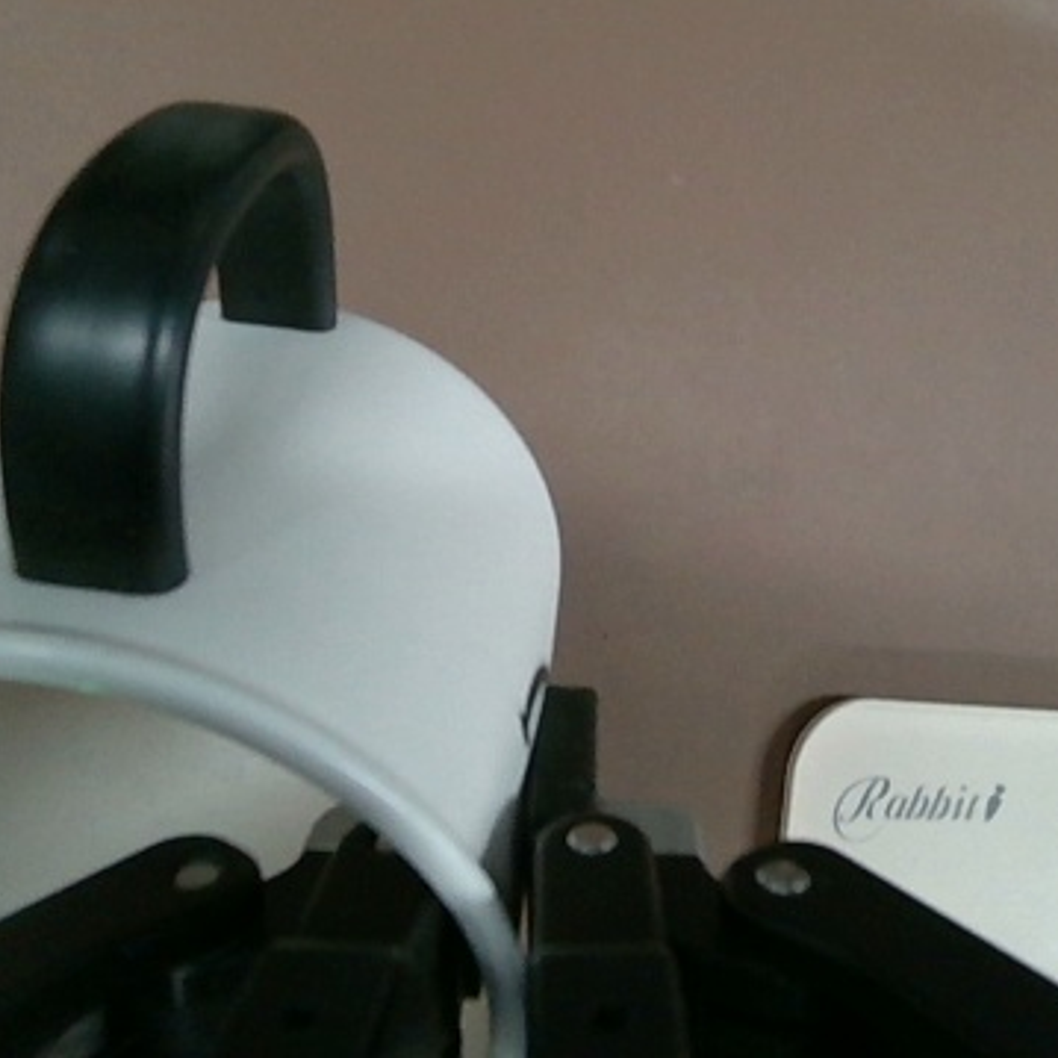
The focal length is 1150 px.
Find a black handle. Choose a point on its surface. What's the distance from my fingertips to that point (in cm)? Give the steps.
Where the fingertips would meet: pixel (521, 795), depth ~ 16.4 cm
Black handle: pixel (207, 187), depth ~ 11.1 cm
Ahead = object depth - fingertip depth = 11.1 - 16.4 = -5.3 cm
Right of the fingertips ~ -2.7 cm
Down from the fingertips ~ -7.9 cm
Straight-line distance = sqrt(ahead**2 + right**2 + down**2) = sqrt((-5.3)**2 + (-2.7)**2 + (-7.9)**2) = 9.9 cm
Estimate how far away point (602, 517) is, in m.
0.46
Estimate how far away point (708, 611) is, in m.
0.47
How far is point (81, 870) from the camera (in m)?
0.16
